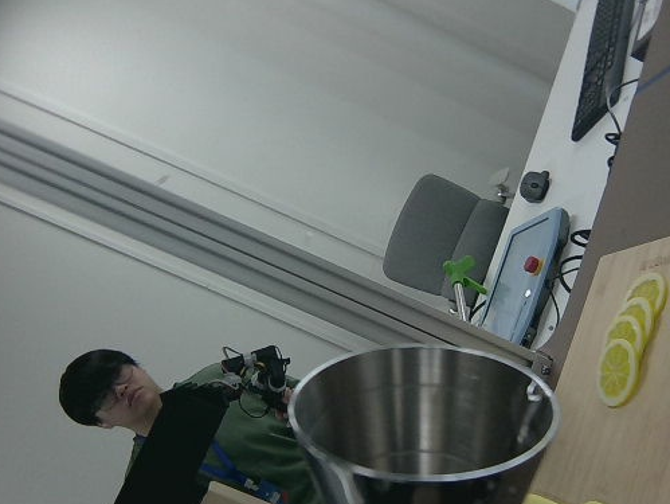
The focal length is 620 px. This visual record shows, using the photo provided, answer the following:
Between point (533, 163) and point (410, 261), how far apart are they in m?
0.957

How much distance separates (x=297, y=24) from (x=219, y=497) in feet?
7.385

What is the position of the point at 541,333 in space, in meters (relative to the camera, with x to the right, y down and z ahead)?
(0.335, 0.133, 0.992)

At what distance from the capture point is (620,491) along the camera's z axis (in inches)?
18.00

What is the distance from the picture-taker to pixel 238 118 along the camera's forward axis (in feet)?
9.086

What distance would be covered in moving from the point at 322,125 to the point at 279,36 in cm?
44.9

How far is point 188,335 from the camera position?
8.394 feet

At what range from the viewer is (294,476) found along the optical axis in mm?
1593

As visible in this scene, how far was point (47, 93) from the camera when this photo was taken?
8.916 feet

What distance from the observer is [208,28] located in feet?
9.308

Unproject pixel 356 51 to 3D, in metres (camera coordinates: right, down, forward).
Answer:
(0.099, -0.903, 2.865)

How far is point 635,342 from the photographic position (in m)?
0.511

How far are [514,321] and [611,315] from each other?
18.97 inches

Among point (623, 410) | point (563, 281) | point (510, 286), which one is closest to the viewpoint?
point (623, 410)

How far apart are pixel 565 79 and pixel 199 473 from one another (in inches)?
47.88

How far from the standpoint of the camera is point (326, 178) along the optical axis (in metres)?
2.758

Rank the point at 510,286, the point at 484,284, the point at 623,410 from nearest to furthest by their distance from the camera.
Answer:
1. the point at 623,410
2. the point at 510,286
3. the point at 484,284

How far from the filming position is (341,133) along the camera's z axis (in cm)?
280.6

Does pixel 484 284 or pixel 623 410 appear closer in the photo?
pixel 623 410

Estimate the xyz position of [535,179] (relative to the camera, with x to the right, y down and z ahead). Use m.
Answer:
(0.423, -0.154, 1.308)

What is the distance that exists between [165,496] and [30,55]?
223.0 centimetres

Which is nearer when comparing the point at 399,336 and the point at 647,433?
the point at 647,433

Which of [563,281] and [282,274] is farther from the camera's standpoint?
[563,281]
